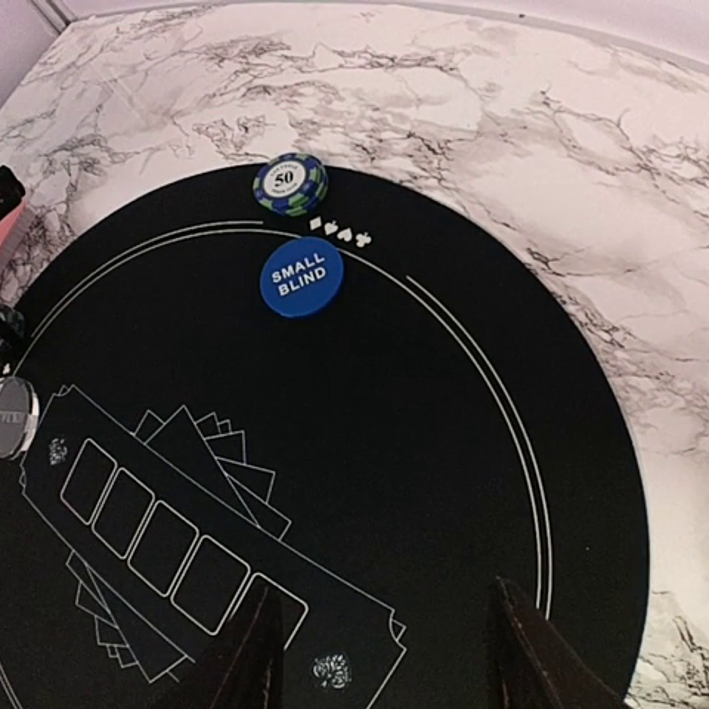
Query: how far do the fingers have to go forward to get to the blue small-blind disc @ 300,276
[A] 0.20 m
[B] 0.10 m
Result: A
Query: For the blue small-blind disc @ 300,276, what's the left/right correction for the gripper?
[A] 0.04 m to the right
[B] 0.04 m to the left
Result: B
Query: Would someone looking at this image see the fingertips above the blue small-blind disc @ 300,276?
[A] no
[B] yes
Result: A
